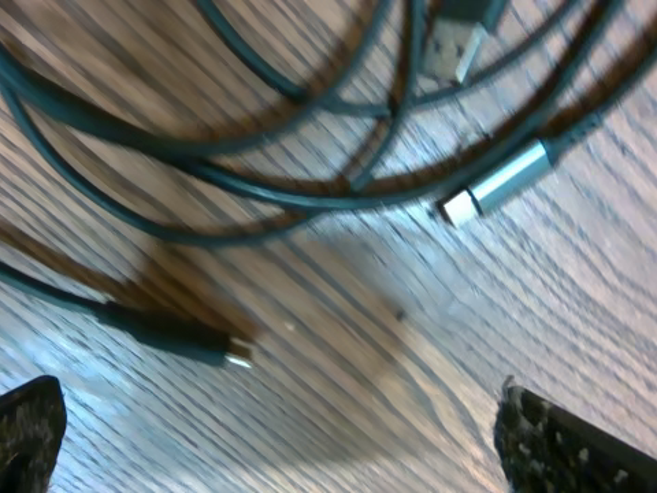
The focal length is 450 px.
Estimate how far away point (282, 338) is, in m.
0.125
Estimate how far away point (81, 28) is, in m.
0.106
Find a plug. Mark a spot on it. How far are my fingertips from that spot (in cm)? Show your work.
Where the fingertips would meet: pixel (281, 405), depth ≈ 9.5 cm
Plug: pixel (453, 60), depth ≈ 10.9 cm
Forward = object depth - fingertip depth = 10.9 - 9.5 = 1.4 cm
Right of the fingertips ≈ 4.2 cm
Down from the fingertips ≈ -8.0 cm
Distance = √(forward² + right² + down²) = √(1.4² + 4.2² + (-8.0)²) = 9.1 cm
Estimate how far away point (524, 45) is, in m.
0.111
